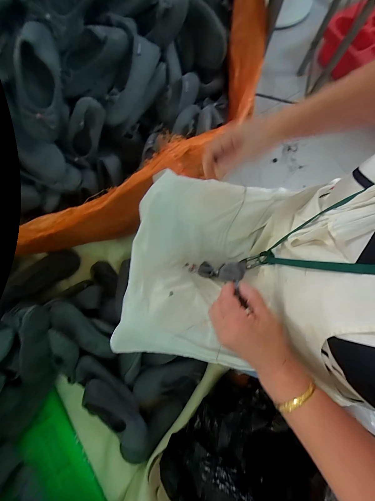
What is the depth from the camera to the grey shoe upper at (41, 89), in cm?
56.7
